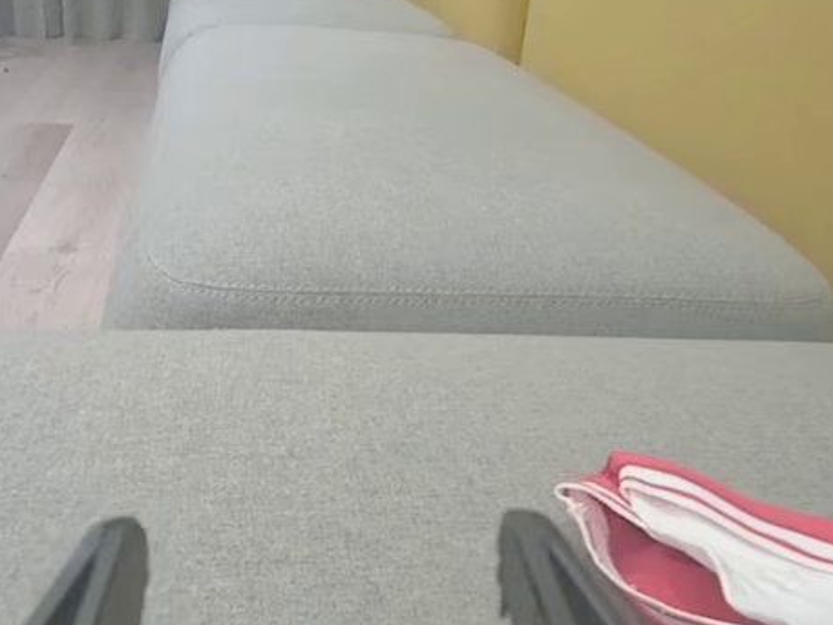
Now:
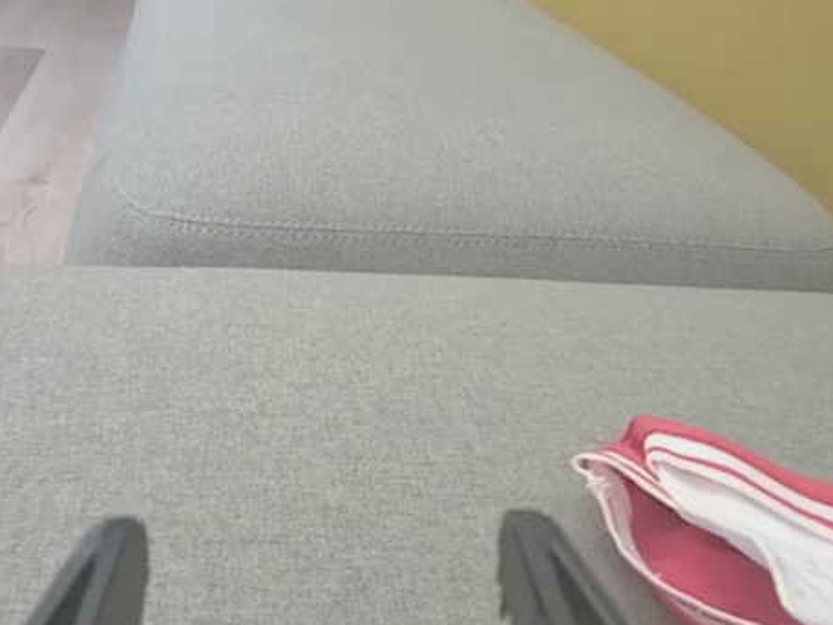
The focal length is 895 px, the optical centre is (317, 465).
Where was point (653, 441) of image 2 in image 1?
[626, 472]
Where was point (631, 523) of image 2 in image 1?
[607, 542]
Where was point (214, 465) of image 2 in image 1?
[250, 499]
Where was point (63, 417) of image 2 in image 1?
[118, 461]
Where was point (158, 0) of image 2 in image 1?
[182, 82]
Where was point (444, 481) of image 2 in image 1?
[450, 510]
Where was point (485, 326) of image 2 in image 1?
[486, 377]
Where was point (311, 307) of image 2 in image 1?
[331, 364]
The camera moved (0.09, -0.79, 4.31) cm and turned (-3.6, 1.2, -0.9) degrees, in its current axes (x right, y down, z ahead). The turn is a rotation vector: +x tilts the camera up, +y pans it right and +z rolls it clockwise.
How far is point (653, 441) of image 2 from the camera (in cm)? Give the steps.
Match in image 1: (626, 472)
Lens distortion: small
Corrected for the turn = (626, 472) rotated by (3.6, -1.2, 0.9) degrees = (606, 421)
Parallax in x = 606 − 653 = -47 px
Pixels from centre = 606 − 317 = 289 px
Depth = (focal length × move right − pixels from centre × move ahead) ÷ parallax = (895 × 0.09 − 289 × 4.31) ÷ (-47) = (80.55 − 1245.59) ÷ (-47) = -1165.04 ÷ (-47) = 24.8 cm
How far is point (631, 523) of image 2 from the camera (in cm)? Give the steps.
Match in image 1: (607, 542)
Lens distortion: small
Corrected for the turn = (607, 542) rotated by (3.6, -1.2, 0.9) degrees = (585, 490)
Parallax in x = 585 − 631 = -46 px
Pixels from centre = 585 − 317 = 268 px
Depth = (focal length × move right − pixels from centre × move ahead) ÷ parallax = (895 × 0.09 − 268 × 4.31) ÷ (-46) = (80.55 − 1155.08) ÷ (-46) = -1074.53 ÷ (-46) = 23.4 cm
